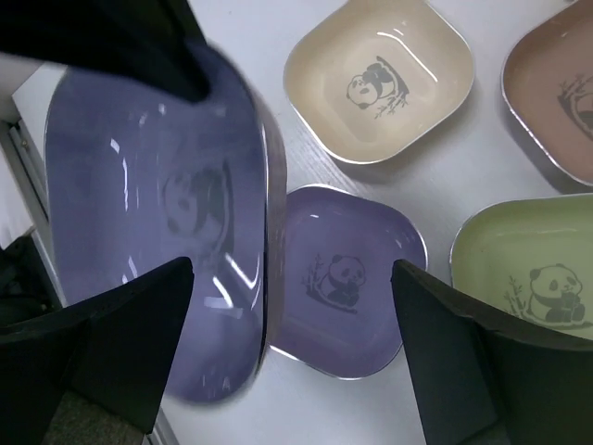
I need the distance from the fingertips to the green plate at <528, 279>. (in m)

About 0.230 metres.

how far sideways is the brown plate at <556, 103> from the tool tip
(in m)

Right 0.212 metres.

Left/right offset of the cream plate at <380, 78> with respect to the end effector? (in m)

Right 0.076 metres.

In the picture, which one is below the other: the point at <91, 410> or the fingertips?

The point at <91, 410>.

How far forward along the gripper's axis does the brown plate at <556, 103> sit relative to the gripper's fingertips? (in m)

About 0.185 metres.

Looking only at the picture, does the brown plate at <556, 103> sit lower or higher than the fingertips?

Higher.

